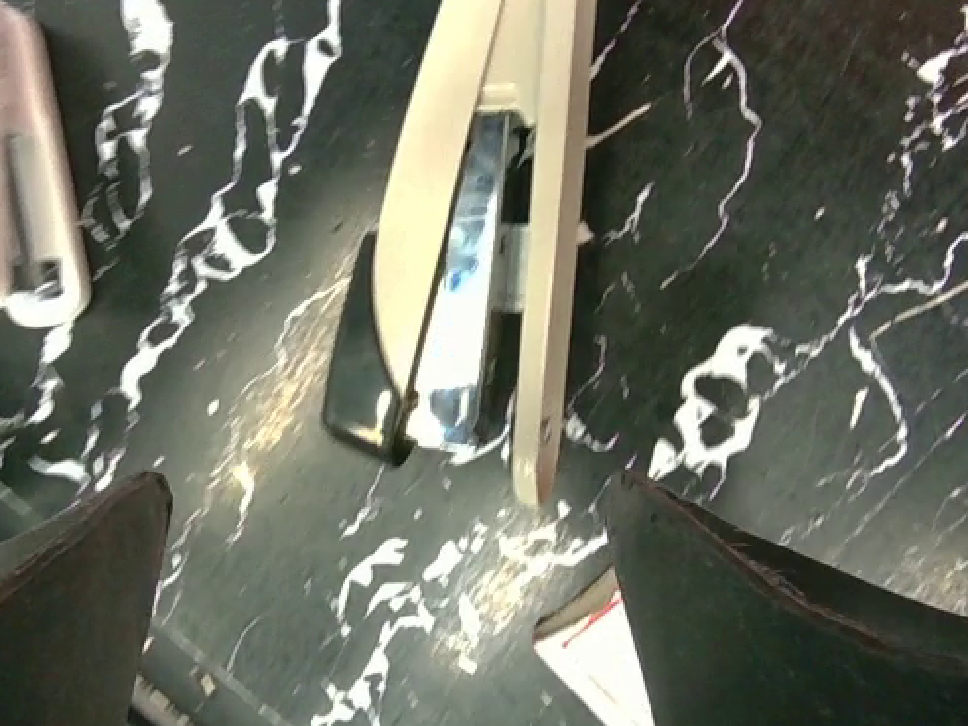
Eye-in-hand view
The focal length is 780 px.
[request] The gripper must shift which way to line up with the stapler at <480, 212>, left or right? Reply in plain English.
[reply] The side of the gripper that the stapler at <480, 212> is on is the right.
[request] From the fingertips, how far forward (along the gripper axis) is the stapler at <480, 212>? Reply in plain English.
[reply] Ignoring sideways offset, the stapler at <480, 212> is ahead of the fingertips along the gripper's axis by 9.2 centimeters.
